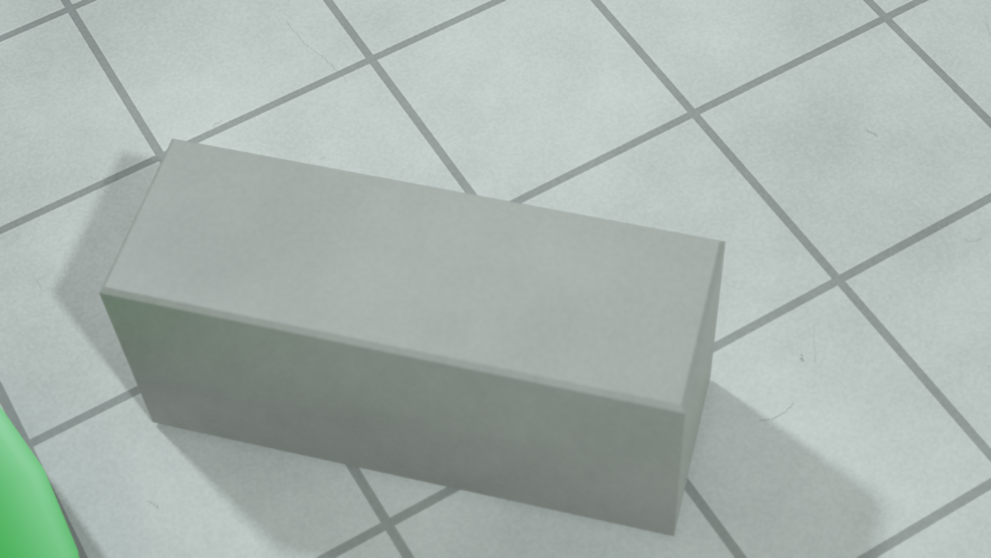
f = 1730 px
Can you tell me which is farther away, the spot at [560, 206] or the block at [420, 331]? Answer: spot at [560, 206]
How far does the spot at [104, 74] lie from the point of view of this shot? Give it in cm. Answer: 35.8
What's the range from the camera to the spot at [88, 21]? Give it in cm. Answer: 36.7
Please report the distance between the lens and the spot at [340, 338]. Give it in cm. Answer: 26.8
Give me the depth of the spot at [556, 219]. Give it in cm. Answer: 27.9
